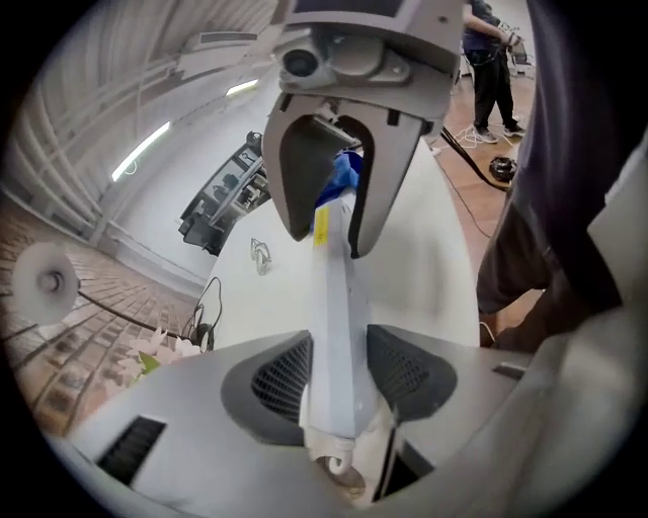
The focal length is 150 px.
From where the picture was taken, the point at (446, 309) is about 3.9 inches away.
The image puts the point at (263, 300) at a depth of 9.2 inches.
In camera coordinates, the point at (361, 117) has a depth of 2.5 inches.
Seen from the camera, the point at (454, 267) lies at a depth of 4.3 inches.
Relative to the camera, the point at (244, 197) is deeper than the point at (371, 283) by 101.6 inches.
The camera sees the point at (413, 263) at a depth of 5.2 inches.
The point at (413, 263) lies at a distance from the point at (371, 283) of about 1.8 inches.
